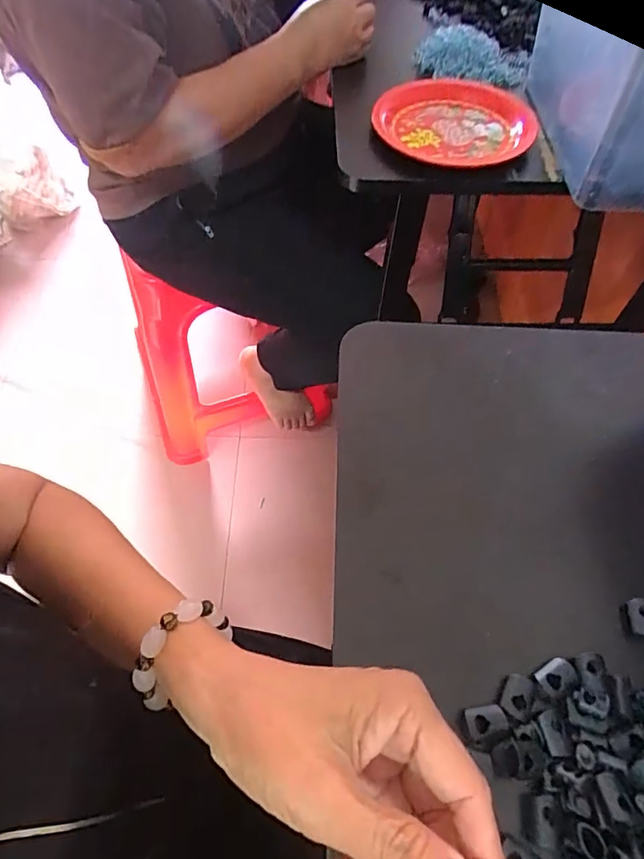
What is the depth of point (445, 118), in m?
0.532
